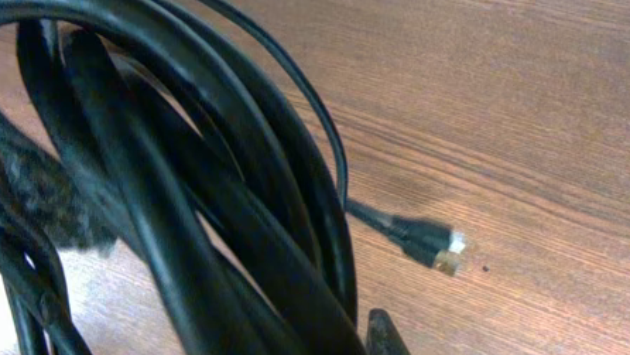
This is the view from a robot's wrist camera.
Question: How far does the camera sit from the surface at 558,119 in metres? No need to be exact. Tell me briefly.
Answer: Around 0.36 m.

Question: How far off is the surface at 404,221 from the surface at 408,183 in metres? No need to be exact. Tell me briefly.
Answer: I get 0.03 m.

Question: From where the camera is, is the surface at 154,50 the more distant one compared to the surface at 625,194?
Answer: no

